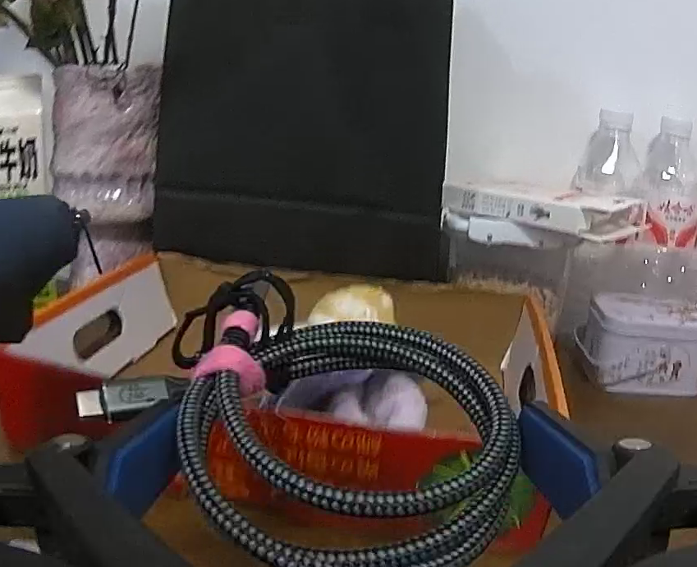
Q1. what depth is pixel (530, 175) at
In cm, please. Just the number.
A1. 56.0

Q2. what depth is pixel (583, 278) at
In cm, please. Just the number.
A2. 51.8

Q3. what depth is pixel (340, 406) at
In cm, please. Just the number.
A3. 30.8

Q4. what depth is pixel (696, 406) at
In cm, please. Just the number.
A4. 43.1

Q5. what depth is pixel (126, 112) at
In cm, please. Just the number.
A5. 50.2

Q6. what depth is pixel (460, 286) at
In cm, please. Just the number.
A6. 47.4

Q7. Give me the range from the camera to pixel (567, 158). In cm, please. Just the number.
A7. 54.8

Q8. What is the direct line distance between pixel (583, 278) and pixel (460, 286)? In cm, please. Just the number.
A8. 13.0

